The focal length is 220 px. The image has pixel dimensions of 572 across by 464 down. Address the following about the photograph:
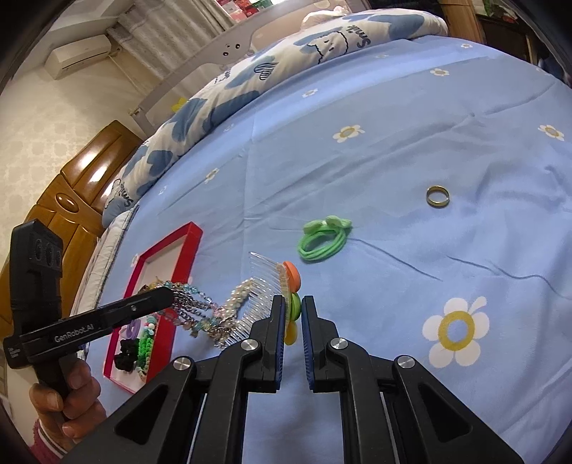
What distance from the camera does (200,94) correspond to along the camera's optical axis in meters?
0.771

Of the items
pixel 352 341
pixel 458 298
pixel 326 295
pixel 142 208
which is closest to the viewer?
pixel 458 298

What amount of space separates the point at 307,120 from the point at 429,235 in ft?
1.145

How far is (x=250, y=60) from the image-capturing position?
0.743 metres

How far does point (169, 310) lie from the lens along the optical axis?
17.8 centimetres

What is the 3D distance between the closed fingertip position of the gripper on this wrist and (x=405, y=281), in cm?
8.7

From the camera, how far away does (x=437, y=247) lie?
0.146 m

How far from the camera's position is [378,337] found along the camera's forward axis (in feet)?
0.442

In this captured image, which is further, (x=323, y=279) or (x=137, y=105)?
(x=137, y=105)

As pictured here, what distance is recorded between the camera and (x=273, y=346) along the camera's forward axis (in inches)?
3.13

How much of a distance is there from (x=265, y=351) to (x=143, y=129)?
2.082m

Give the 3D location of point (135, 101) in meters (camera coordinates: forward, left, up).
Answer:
(1.468, 1.596, 1.483)

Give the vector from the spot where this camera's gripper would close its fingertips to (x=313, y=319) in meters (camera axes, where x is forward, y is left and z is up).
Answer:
(-0.028, -0.010, 0.001)

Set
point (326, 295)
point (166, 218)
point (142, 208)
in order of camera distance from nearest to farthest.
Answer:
point (326, 295) < point (166, 218) < point (142, 208)

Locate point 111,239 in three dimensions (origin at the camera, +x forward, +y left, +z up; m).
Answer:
(0.699, 0.754, 0.025)

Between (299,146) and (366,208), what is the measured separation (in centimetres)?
20.0

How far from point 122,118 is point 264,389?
2.164 metres

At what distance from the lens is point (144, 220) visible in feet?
2.104

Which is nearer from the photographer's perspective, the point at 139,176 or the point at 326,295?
the point at 326,295

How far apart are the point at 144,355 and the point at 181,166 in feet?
2.349

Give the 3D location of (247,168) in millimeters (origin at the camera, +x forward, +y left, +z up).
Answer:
(399, 82, 147)

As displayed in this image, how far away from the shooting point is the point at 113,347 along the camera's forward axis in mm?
292

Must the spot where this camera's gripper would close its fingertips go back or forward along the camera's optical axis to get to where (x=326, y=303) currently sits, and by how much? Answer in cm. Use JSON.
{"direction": "forward", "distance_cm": 4.5}

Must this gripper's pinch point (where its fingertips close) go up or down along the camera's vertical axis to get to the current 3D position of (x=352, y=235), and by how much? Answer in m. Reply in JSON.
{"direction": "up", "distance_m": 0.046}

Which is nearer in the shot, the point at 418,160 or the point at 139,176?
the point at 418,160

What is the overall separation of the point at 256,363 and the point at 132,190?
44.34 inches

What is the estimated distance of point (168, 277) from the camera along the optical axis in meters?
0.341
